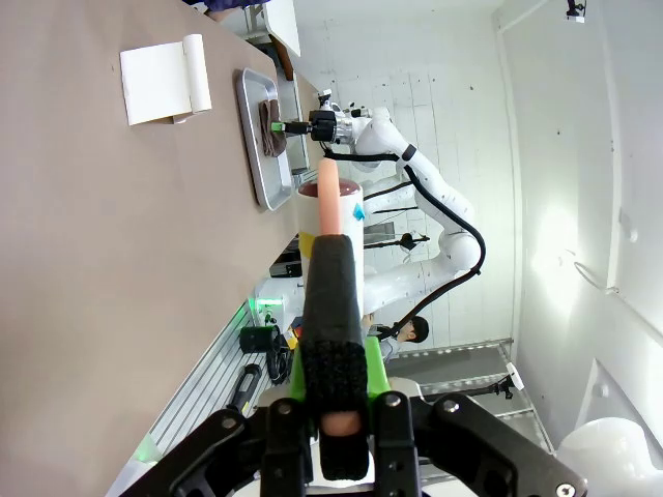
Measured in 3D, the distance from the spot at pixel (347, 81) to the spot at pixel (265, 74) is 3.18 metres.
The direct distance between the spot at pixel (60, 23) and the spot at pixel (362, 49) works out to 4.08 metres.
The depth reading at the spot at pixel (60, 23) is 0.25 metres.
